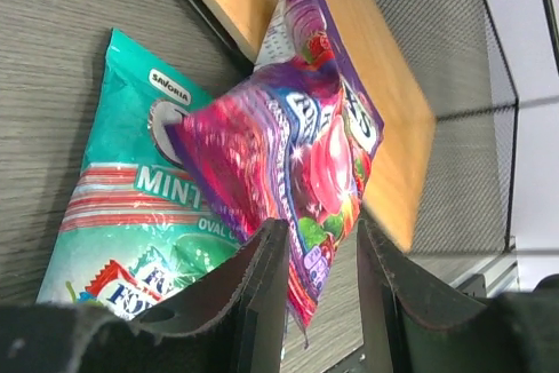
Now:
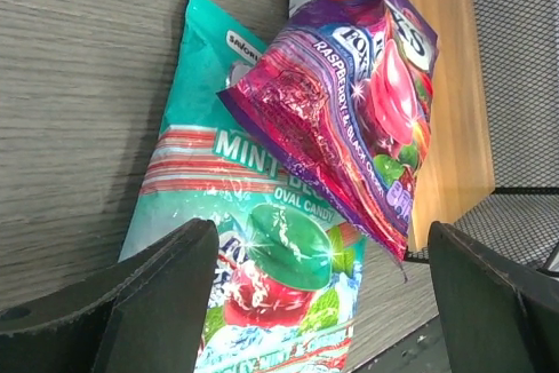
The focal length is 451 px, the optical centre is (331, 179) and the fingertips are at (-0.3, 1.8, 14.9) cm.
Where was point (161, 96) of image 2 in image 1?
[82, 135]
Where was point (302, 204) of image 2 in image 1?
[226, 233]
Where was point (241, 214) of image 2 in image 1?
[165, 246]
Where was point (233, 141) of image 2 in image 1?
[155, 176]
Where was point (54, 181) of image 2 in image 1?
out of view
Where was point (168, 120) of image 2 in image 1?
[89, 158]
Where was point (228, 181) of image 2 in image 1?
[150, 214]
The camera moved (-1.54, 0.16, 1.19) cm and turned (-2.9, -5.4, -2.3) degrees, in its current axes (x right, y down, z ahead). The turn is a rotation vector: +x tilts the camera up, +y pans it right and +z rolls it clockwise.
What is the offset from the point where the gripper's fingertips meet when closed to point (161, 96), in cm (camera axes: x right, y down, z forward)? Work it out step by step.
Match in image 1: (82, 135)
Lens distortion: small, but the parallax is too slight for a reliable depth
Estimated depth ≈ 17.6 cm
Right of the camera = (x - centre x) × depth / focal length = (161 - 331) × 17.6 / 451 = -6.6 cm
Down from the camera = (y - centre y) × depth / focal length = (96 - 179) × 17.6 / 451 = -3.2 cm
Offset = (right, down, depth) - fingertips = (-6.6, -3.2, 17.6) - (-0.3, 1.8, 14.9) = (-6.3, -5.0, 2.7) cm
Between the fingers? no
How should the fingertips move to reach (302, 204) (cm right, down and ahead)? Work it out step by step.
Match in image 1: (226, 233)
Lens distortion: small
Corrected for the turn = (226, 233) rotated by (2.9, 5.4, 2.3) degrees = (269, 206)
Disparity in x = 269 - 302 = -33 px
Pixels from centre = 269 - 331 = -62 px
Depth = (focal length × move right - pixels from centre × move ahead) / disparity = (451 × (-1.54) - (-62) × 1.19) / (-33) = (-694.54 - (-73.78)) / (-33) = -620.76 / (-33) = 18.8 cm
Right of the camera = (x - centre x) × depth / focal length = (302 - 331) × 18.8 / 451 = -1.2 cm
Down from the camera = (y - centre y) × depth / focal length = (204 - 179) × 18.8 / 451 = 1.0 cm
Offset = (right, down, depth) - fingertips = (-1.2, 1.0, 18.8) - (-0.3, 1.8, 14.9) = (-0.9, -0.8, 3.9) cm
Between the fingers? no
